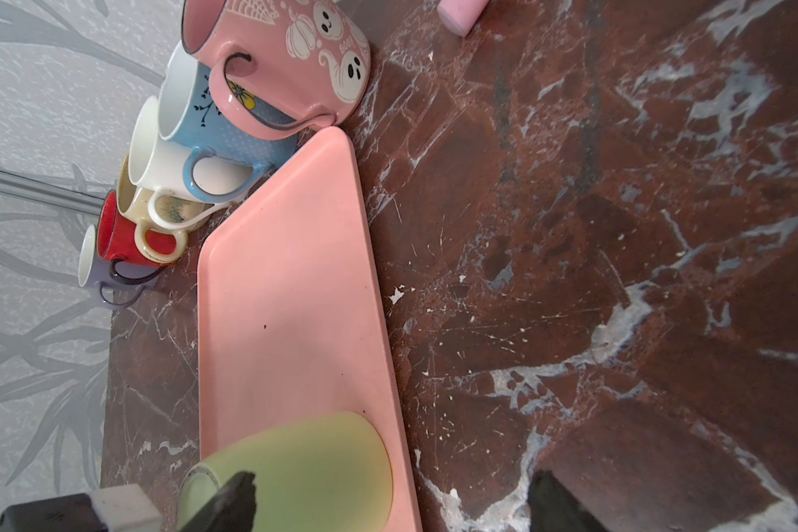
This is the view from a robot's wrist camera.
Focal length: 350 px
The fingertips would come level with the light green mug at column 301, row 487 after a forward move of 6 cm.
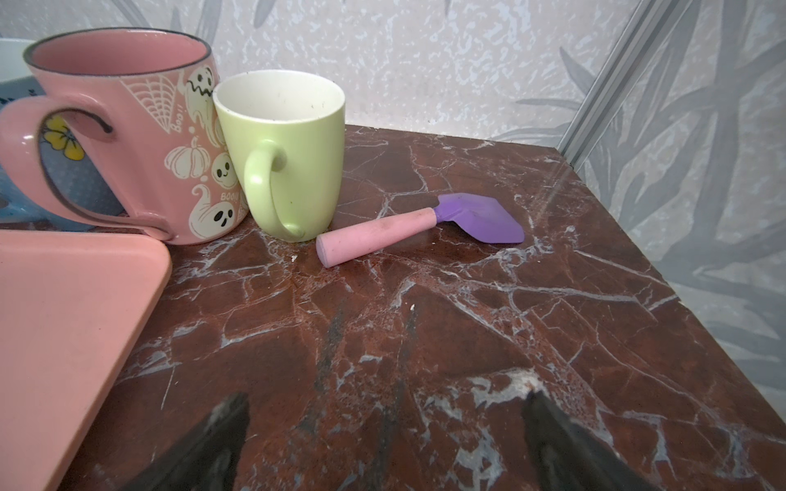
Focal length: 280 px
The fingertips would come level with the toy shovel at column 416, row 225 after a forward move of 15 cm.
